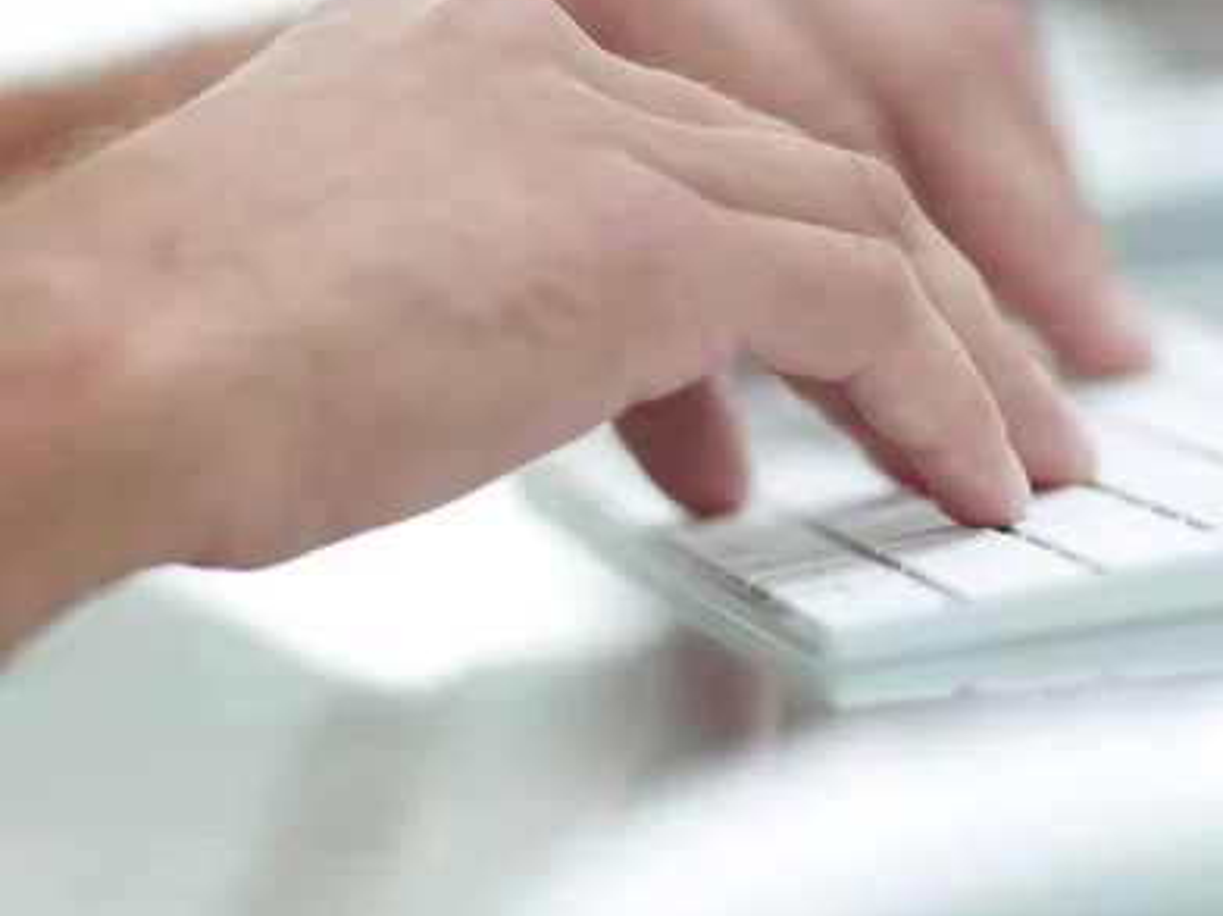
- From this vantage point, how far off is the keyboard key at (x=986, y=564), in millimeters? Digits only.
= 680
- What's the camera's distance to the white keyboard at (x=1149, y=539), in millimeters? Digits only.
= 680
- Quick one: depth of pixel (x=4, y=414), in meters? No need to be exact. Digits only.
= 0.62
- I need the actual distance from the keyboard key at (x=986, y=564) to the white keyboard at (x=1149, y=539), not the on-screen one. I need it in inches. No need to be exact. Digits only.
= 1
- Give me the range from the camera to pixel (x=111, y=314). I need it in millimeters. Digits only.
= 635
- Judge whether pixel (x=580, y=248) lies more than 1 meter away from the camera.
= No.
